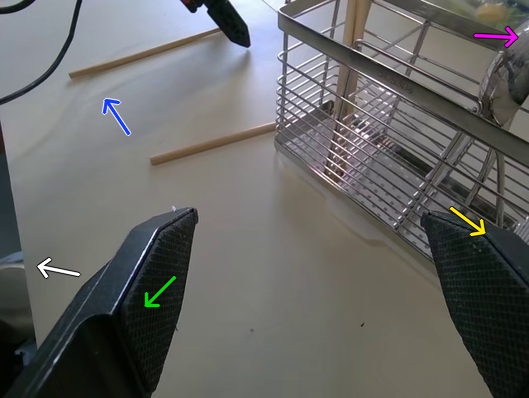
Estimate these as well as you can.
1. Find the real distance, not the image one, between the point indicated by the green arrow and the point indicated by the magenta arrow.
roughly 183 mm
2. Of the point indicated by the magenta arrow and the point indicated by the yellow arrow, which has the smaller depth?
Going with the point indicated by the yellow arrow.
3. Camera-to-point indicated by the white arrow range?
I'd estimate 269 mm.
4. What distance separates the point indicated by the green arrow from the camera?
About 65 mm from the camera.
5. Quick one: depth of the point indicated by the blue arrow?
About 393 mm from the camera.
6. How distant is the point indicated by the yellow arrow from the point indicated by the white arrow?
Around 310 mm.
